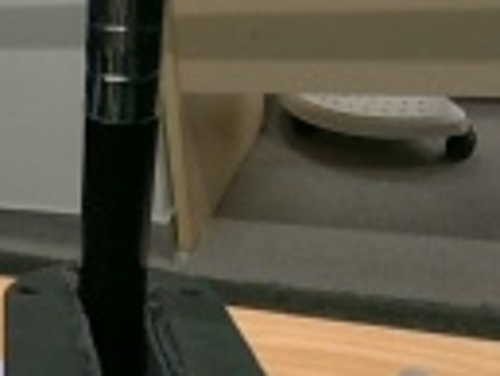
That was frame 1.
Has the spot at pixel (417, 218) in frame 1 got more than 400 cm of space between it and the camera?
No
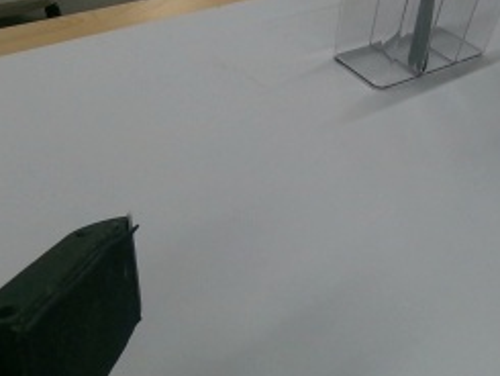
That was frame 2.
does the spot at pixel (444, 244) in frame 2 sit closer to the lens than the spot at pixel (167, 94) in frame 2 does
Yes
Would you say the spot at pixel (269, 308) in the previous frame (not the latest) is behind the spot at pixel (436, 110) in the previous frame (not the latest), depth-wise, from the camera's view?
No
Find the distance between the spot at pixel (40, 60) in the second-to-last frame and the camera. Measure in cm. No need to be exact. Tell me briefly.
About 150 cm.
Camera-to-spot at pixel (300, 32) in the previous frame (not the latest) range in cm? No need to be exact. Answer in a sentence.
The depth is 143 cm.
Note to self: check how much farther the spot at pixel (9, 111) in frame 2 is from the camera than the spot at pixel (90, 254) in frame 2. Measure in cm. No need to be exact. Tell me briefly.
23 cm behind.
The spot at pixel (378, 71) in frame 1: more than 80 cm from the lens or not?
Yes
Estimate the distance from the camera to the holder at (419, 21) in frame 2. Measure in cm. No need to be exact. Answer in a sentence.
I'd estimate 30 cm.
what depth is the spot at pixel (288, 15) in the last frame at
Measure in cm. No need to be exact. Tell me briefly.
About 42 cm from the camera.
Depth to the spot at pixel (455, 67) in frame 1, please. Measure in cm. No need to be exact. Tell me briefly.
Roughly 141 cm from the viewpoint.
